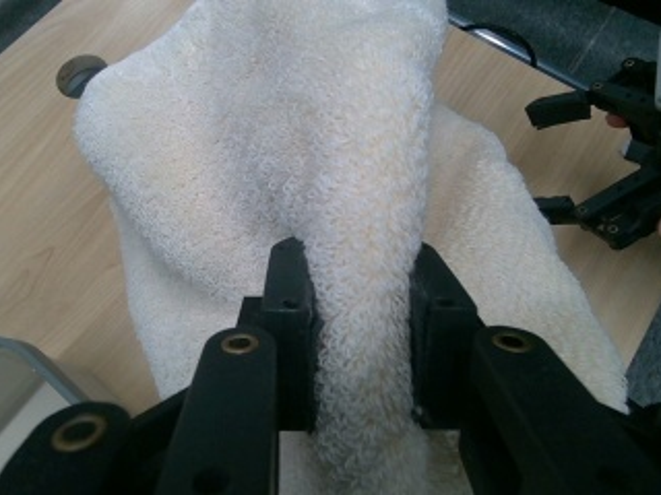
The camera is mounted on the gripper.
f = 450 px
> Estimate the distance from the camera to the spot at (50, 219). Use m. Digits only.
0.358
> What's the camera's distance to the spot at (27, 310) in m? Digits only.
0.335
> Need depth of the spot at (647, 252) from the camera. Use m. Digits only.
0.368
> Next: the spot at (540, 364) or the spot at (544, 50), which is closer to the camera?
spot at (540, 364)
